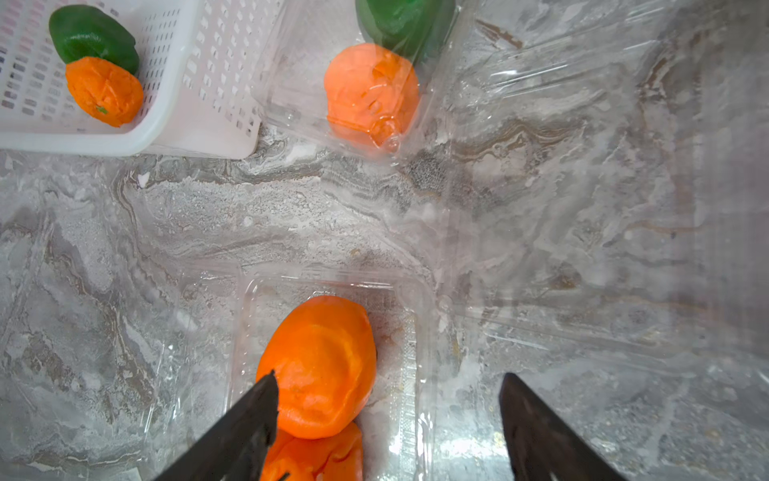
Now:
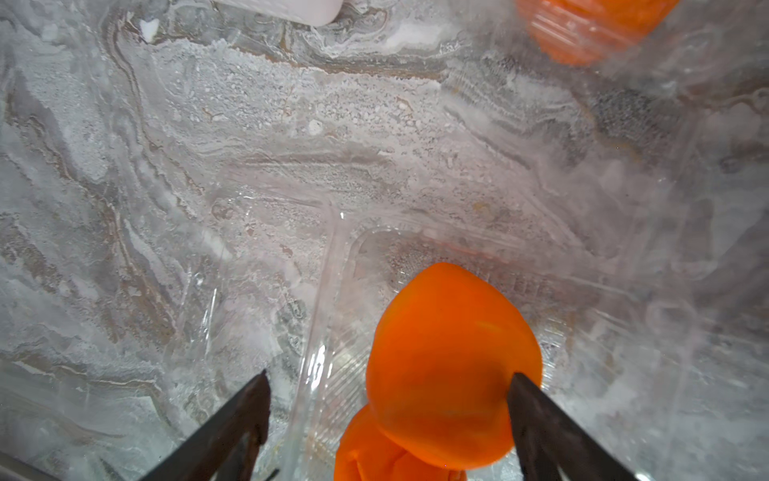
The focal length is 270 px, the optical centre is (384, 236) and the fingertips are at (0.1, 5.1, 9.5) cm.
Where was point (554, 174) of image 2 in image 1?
[394, 220]
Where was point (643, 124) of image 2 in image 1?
[438, 178]
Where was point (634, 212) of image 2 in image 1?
[446, 234]
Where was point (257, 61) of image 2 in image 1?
[210, 185]
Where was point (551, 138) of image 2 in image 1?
[388, 197]
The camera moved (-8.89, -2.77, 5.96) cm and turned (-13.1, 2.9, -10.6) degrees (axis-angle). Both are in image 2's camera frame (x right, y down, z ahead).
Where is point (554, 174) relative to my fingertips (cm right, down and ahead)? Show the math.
Same point in image 1: (394, 220)
Lens distortion: small
With the camera's turn undone = (394, 220) rotated by (13.1, -2.9, 10.6) degrees = (389, 157)
Shift in x = 389 - 554 = -165 px
Pixels from centre = 389 - 384 = 5 px
Depth = (focal length * move right - pixels from centre * move ahead) / shift = (270 * (-8.89) - 5 * 5.96) / (-165) = (-2400.3 - 29.8) / (-165) = -2430.1 / (-165) = 14.7 cm
Right of the camera: about 9.2 cm
Down from the camera: about -3.1 cm
From the fingertips = (right, down, depth) - fingertips = (9.2, -3.1, 14.7) - (0.1, 5.1, 9.5) = (9.1, -8.2, 5.2) cm
Is that point where the fingertips would close? no
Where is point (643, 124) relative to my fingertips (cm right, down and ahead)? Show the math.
Same point in image 1: (438, 178)
Lens distortion: small
With the camera's turn undone = (438, 178) rotated by (13.1, -2.9, 10.6) degrees = (444, 121)
Shift in x = 444 - 643 = -199 px
Pixels from centre = 444 - 384 = 60 px
Depth = (focal length * move right - pixels from centre * move ahead) / shift = (270 * (-8.89) - 60 * 5.96) / (-199) = (-2400.3 - 357.6) / (-199) = -2757.9 / (-199) = 13.9 cm
Right of the camera: about 13.4 cm
Down from the camera: about -5.3 cm
From the fingertips = (right, down, depth) - fingertips = (13.4, -5.3, 13.9) - (0.1, 5.1, 9.5) = (13.3, -10.4, 4.4) cm
Is that point where the fingertips would close? no
